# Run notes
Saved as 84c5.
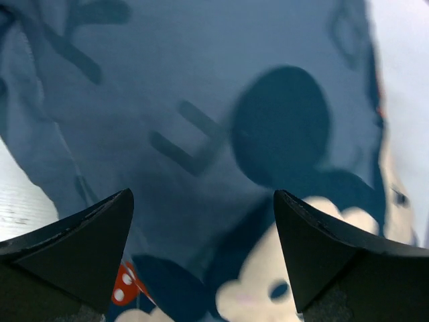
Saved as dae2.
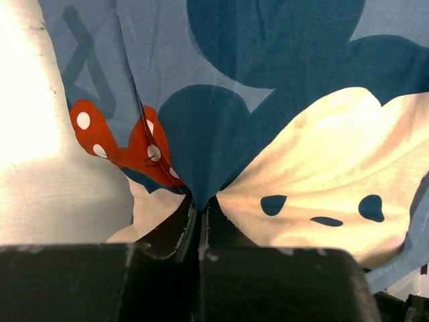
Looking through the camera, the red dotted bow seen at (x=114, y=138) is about 0.163 m away.
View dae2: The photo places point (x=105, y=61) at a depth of 0.149 m.
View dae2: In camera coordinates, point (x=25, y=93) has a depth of 0.181 m.
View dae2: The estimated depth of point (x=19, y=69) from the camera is 0.178 m.
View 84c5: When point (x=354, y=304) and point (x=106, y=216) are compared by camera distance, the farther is point (x=106, y=216).
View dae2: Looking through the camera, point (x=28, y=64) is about 0.181 m away.
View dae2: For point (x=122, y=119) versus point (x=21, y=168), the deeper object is point (x=21, y=168).
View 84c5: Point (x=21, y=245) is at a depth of 0.073 m.
